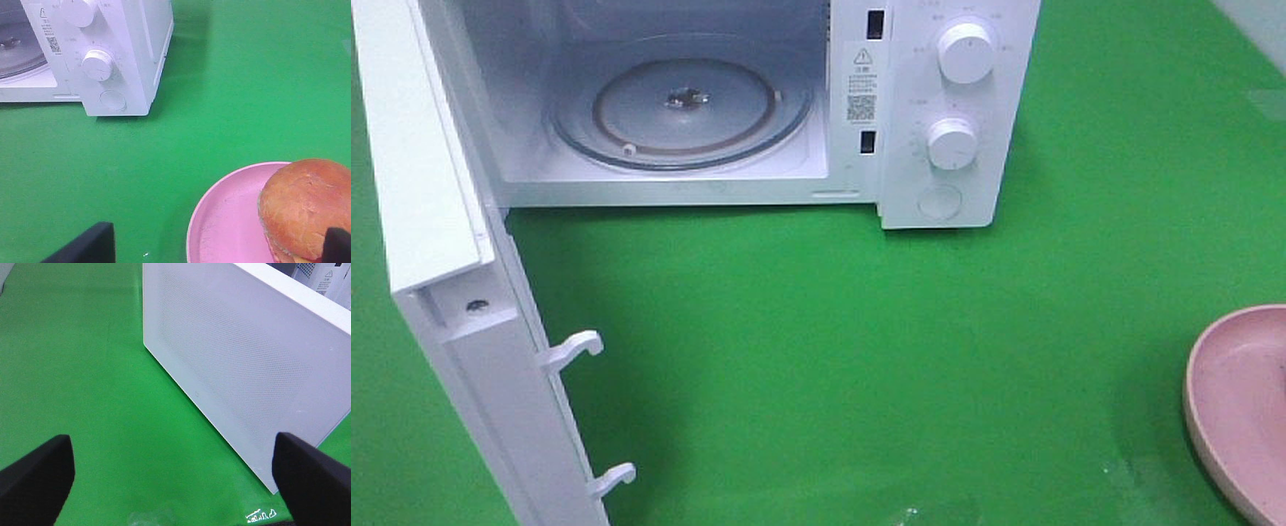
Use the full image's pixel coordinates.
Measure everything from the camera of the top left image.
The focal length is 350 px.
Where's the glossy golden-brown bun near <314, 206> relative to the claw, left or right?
right
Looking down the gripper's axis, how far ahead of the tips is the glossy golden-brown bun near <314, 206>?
16.7 cm
